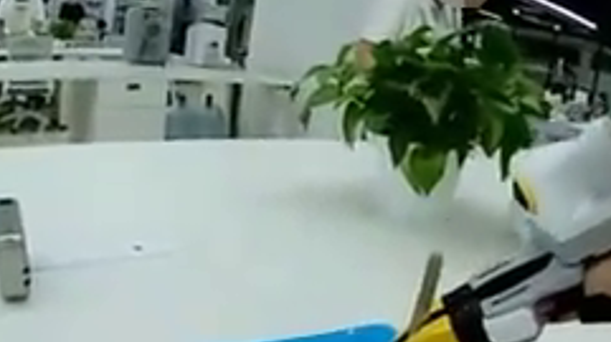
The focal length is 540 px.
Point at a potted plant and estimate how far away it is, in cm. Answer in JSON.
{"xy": [434, 95], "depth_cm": 71.1}
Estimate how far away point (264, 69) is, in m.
3.678
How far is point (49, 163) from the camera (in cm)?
88.1
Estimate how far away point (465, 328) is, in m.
0.316
